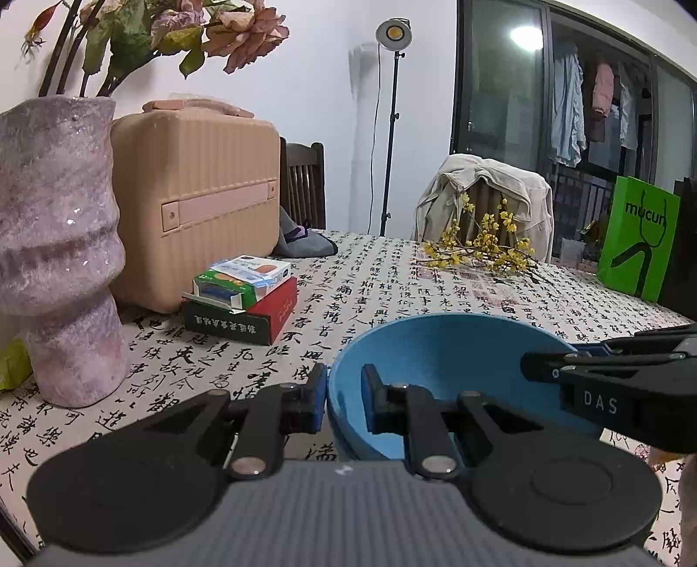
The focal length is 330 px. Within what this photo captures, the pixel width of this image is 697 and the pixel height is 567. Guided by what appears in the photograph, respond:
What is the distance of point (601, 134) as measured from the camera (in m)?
2.427

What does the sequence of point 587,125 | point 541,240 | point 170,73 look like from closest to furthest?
point 170,73, point 541,240, point 587,125

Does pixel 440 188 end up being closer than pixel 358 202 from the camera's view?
Yes

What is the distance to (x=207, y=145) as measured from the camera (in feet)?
1.132

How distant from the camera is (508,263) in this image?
59.6 centimetres

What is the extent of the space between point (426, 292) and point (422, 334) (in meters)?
0.296

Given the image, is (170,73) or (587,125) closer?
(170,73)

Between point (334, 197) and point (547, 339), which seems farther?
point (334, 197)

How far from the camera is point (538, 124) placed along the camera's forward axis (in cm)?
175.6

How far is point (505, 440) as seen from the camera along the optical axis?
0.065 metres

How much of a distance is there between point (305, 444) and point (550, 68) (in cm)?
257.1

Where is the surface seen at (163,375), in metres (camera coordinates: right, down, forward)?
(-0.175, 0.081, 0.271)

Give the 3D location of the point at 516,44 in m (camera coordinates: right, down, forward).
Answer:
(1.204, -1.729, 1.558)

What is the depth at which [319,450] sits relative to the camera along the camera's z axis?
0.219 meters

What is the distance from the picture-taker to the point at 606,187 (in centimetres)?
300.7

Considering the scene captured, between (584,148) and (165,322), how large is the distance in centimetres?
311.5

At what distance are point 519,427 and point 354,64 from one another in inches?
81.13

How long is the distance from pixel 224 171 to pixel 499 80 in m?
2.217

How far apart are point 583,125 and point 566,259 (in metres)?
1.773

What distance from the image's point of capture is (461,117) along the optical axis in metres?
1.846

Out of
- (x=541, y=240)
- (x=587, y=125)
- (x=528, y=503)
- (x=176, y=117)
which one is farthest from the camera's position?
(x=587, y=125)

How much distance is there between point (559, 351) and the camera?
0.173m

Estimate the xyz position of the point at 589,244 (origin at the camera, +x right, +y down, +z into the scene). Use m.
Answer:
(3.037, -0.567, 3.199)
